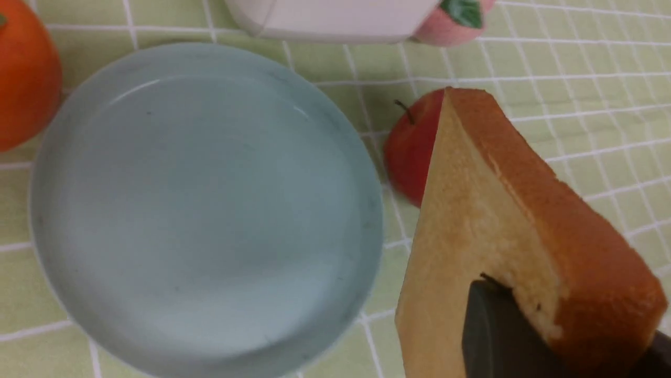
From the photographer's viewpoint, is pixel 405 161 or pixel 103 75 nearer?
pixel 103 75

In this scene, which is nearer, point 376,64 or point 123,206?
point 123,206

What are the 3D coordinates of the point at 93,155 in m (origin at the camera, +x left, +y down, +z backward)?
(0.120, -0.019, -0.234)

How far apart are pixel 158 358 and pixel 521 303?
0.610 ft

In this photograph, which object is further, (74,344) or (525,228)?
(74,344)

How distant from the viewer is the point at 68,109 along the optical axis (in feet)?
0.737

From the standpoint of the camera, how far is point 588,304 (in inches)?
3.08

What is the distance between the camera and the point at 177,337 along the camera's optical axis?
229mm

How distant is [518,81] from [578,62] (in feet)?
0.331

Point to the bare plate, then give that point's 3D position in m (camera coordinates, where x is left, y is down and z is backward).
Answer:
(199, 199), at (0.075, 0.003, -0.255)

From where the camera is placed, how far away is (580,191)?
1.359 feet

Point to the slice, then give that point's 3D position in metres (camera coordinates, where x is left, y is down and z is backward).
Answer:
(487, 226), at (-0.037, 0.008, -0.116)

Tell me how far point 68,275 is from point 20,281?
0.019m

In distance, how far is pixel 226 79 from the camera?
0.279m

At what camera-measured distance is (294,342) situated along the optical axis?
0.837 feet

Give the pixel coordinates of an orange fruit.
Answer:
(23, 73)

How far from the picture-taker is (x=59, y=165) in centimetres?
22.7

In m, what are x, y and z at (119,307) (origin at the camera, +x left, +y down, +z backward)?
(0.102, 0.052, -0.221)

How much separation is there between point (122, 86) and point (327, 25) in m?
0.118

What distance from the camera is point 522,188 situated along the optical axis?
0.343 ft
